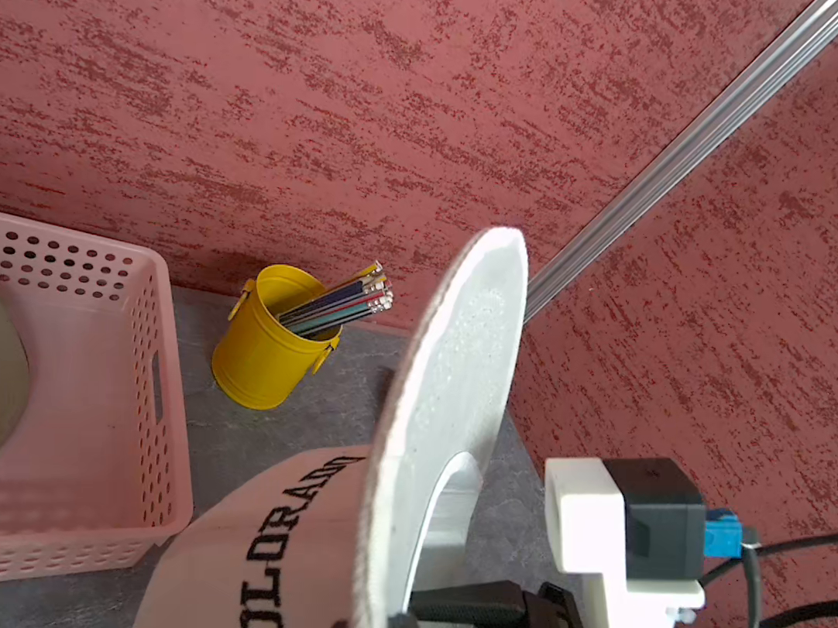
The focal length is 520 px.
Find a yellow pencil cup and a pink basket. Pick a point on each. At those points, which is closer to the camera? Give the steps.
Yellow pencil cup: pixel (262, 358), depth ≈ 50.5 cm
Pink basket: pixel (81, 493), depth ≈ 40.7 cm
Depths: 40.7 < 50.5
Closer: pink basket
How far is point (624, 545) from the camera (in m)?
0.171
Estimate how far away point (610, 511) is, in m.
0.169
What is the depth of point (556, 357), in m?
0.844
